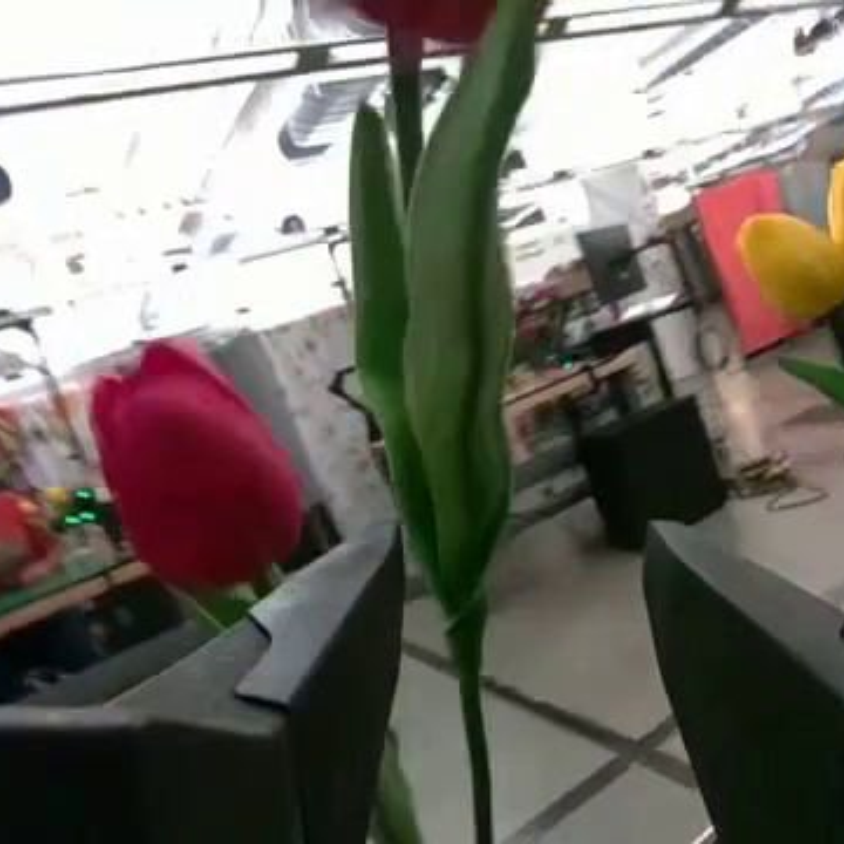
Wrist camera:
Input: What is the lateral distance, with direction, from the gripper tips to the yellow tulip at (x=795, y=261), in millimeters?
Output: I'd say 116 millimeters right.
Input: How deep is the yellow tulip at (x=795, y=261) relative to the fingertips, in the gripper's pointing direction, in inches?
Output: About 7.8 inches.
